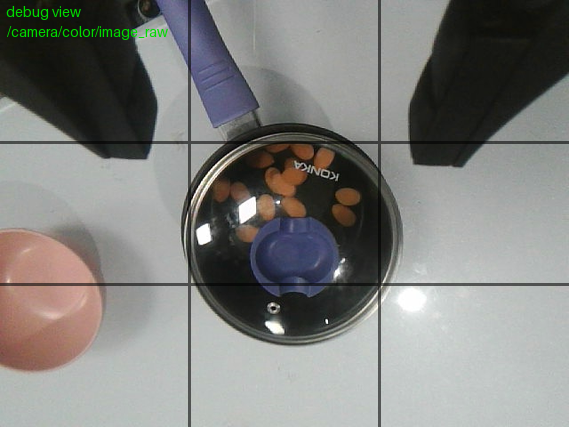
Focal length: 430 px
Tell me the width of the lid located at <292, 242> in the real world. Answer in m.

About 0.172 m.

